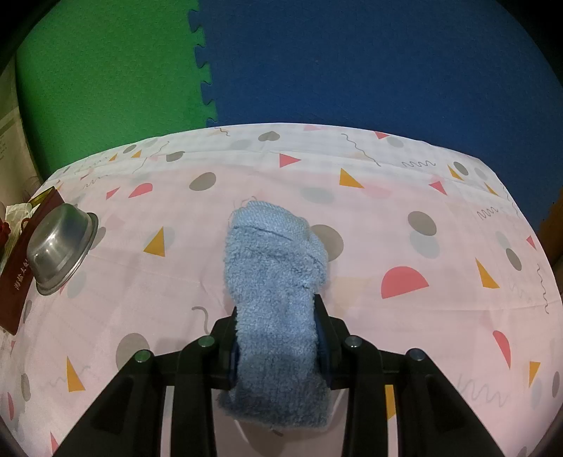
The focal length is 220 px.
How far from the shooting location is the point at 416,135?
28.3 cm

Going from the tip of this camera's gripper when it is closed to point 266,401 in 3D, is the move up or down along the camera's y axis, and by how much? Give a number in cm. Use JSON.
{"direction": "down", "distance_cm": 2.5}

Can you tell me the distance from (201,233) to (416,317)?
0.170 m

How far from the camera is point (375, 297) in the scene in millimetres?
124

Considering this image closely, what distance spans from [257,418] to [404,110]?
405 mm

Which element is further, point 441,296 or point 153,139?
point 153,139

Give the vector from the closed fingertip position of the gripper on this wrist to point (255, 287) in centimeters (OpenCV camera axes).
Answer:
(-1.1, -1.7, -3.4)

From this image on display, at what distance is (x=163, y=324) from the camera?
0.391ft

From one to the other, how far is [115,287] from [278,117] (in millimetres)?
327

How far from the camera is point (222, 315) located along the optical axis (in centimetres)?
12.4

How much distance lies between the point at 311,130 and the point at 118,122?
417 millimetres

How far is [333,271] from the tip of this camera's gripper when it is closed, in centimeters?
4.1

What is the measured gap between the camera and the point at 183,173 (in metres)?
0.237

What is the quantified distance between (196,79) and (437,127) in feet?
1.399

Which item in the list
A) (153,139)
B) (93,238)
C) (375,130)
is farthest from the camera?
(153,139)

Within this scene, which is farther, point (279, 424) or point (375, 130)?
point (375, 130)

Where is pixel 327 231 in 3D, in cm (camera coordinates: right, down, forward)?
(3.8, -0.8, 16.3)

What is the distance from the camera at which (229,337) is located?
7.9 cm

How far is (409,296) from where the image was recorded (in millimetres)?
121

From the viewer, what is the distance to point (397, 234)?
0.518 feet

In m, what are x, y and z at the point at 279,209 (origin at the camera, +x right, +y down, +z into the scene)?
(0.001, -0.018, 0.116)

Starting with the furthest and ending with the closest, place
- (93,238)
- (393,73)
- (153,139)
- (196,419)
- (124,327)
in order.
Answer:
(153,139) → (393,73) → (93,238) → (124,327) → (196,419)

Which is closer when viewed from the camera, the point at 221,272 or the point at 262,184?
the point at 221,272

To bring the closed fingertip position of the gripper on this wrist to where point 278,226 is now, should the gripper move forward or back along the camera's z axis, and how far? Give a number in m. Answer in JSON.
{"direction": "back", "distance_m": 0.019}

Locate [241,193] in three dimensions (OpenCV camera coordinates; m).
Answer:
(-0.034, -0.046, 0.200)

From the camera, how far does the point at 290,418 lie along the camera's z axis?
0.213 feet

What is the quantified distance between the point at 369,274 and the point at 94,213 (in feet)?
1.043
